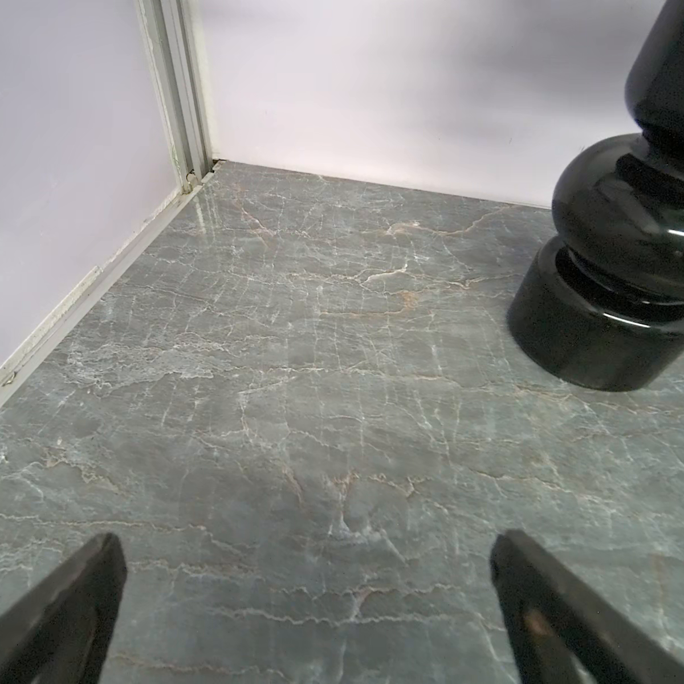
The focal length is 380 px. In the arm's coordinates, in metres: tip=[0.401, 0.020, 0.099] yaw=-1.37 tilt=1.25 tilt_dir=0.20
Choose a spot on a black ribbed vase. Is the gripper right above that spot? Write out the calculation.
Black ribbed vase: pixel (672, 237)
Spot straight below the gripper: (298, 628)
Gap right in the picture ≈ 0.164 m
Gap up in the picture ≈ 0.118 m
Picture right, in the arm's axes = (cos(yaw), sin(yaw)) = (cos(-1.37), sin(-1.37)) = (0.199, -0.980)
Picture up, in the arm's axes = (-sin(yaw), cos(yaw)) = (0.980, 0.199)
Move = gap right × picture right + gap up × picture up = 0.164 × (0.199, -0.980) + 0.118 × (0.980, 0.199) = (0.148, -0.137) m
Target = tip + move = (0.401, 0.020) + (0.148, -0.137) = (0.549, -0.117) m
Distance to move = √(0.148² + (-0.137)²) = 0.202 m
Lined up (within 0.02 m)? 0.202 ≥ 0.02, so no
